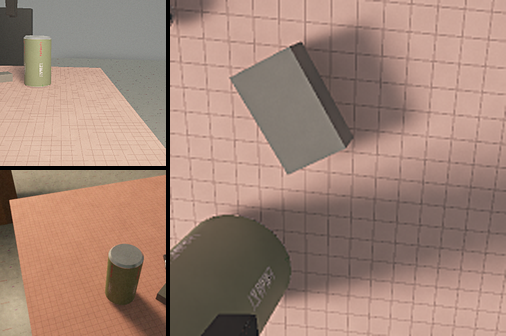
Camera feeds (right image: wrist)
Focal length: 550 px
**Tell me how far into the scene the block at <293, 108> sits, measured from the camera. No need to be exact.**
29 centimeters

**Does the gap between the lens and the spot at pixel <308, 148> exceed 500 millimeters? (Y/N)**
N

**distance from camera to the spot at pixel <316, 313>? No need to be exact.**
35 centimeters

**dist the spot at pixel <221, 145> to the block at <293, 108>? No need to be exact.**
6 centimeters

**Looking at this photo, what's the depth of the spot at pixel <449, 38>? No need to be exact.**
28 centimeters

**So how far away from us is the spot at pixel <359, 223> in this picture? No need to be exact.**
32 centimeters

